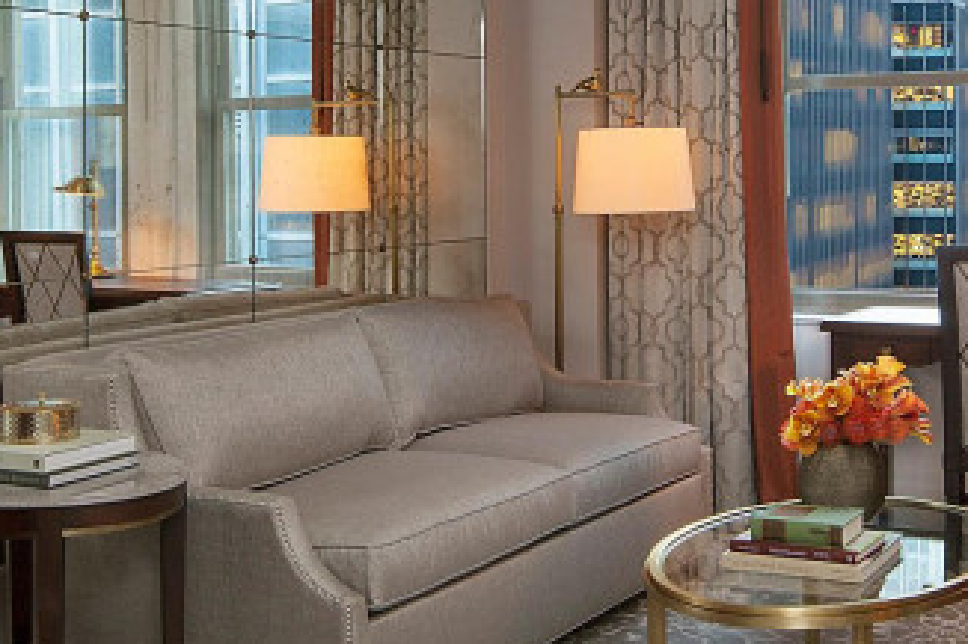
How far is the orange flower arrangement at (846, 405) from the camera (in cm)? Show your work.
Opposite edges: (779, 428), (930, 409)
Physical span: about 33.0 cm
Apparent span = sqrt((930 - 779)^2 + (428 - 409)^2) = 152 px
Focal length: about 1510 px
Depth = focal length * physical span / apparent span = 1510 * 33.0 / 152 = 327.8 cm
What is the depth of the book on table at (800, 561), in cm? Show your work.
Opposite edges: (720, 559), (895, 554)
Physical span: about 35.3 cm
Apparent span = sqrt((895 - 720)^2 + (559 - 554)^2) = 175 px
Depth = focal length * physical span / apparent span = 1510 * 35.3 / 175 = 304.6 cm
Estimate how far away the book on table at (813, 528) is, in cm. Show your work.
Opposite edges: (748, 524), (862, 533)
Physical span: about 23.3 cm
Apparent span = sqrt((862 - 748)^2 + (533 - 524)^2) = 114 px
Depth = focal length * physical span / apparent span = 1510 * 23.3 / 114 = 308.6 cm
